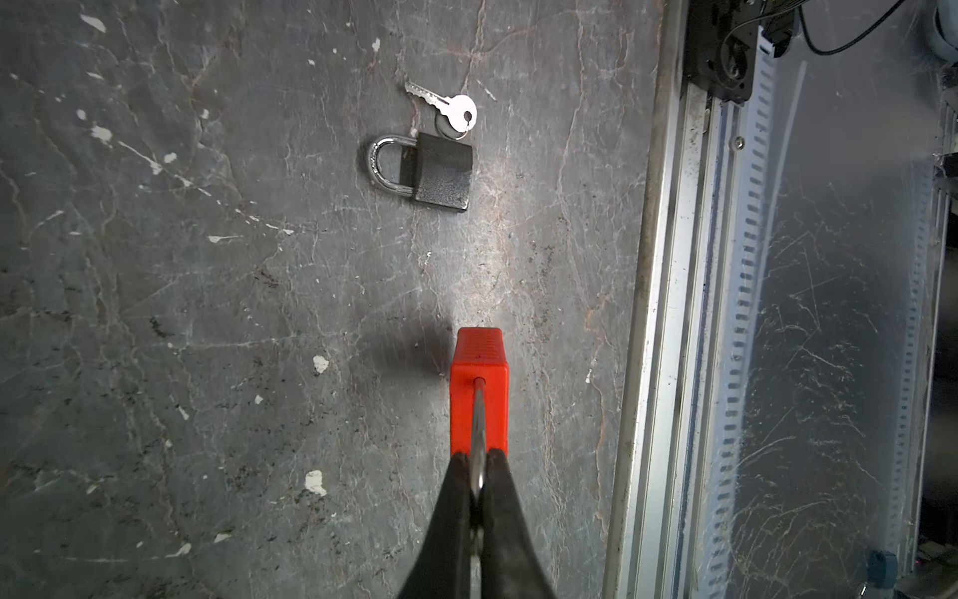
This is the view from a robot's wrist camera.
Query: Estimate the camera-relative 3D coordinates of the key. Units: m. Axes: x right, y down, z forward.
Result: -0.011, -0.086, 0.176
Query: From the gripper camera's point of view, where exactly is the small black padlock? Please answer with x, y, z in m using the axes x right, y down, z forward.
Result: -0.016, -0.058, 0.164
